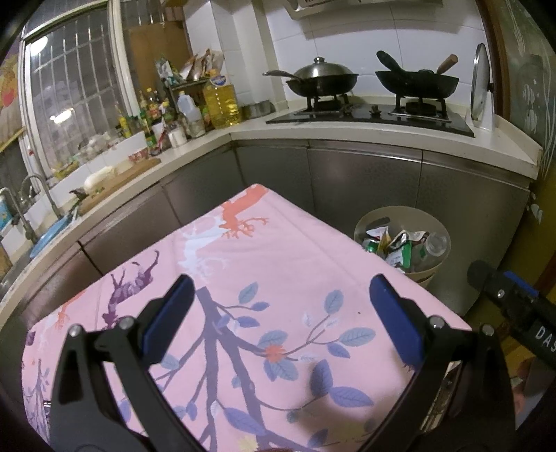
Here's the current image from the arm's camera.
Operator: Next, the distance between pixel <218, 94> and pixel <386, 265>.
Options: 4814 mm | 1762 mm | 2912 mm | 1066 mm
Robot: 1066 mm
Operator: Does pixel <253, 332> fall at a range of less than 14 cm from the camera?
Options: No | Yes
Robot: No
